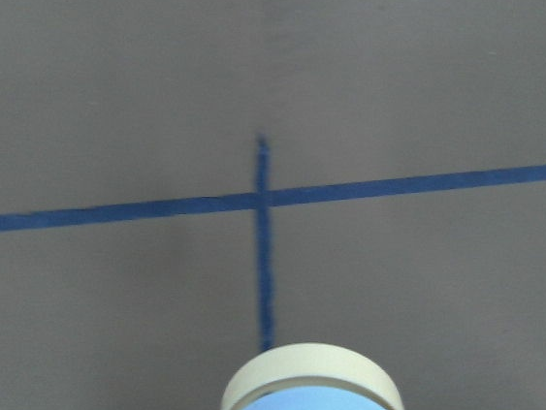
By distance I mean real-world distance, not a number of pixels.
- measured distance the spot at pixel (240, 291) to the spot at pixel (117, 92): 14 centimeters
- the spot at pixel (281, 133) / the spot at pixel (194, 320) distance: 12 centimeters
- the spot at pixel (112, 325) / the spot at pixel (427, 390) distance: 20 centimeters
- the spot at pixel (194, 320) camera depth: 27 centimeters
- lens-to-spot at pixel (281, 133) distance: 27 centimeters
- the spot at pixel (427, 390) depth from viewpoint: 29 centimeters
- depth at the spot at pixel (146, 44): 26 centimeters
